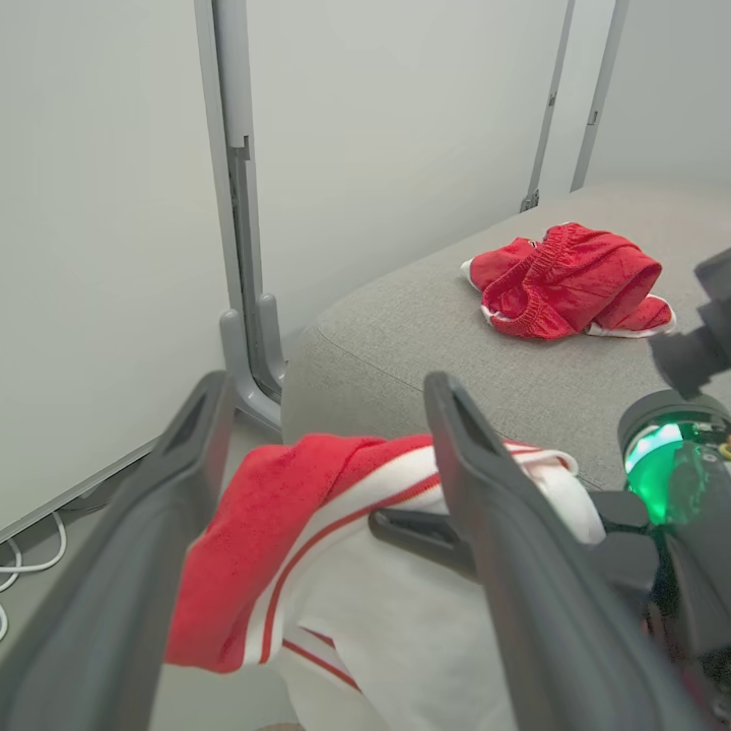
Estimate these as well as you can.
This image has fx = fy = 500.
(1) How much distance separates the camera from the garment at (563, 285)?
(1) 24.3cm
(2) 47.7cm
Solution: 2
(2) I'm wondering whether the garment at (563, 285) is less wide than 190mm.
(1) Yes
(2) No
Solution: 1
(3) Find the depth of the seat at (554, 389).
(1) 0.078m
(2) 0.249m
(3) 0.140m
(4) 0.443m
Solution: 4
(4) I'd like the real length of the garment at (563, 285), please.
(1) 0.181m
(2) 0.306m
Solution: 1
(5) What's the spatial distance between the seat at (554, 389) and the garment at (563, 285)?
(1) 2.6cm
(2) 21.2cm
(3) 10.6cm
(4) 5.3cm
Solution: 3
